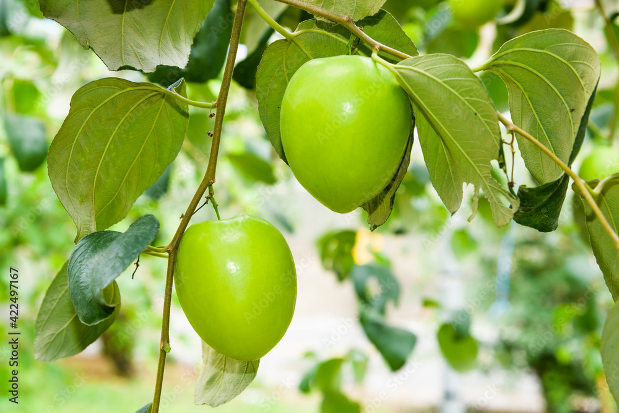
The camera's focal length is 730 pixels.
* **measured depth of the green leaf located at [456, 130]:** 23.0 cm
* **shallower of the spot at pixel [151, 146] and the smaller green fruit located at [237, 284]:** the smaller green fruit located at [237, 284]
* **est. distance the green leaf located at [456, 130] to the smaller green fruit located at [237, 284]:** 9.1 cm
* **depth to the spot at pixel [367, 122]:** 23.1 cm
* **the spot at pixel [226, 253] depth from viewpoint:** 25.7 cm
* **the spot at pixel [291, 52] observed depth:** 28.1 cm
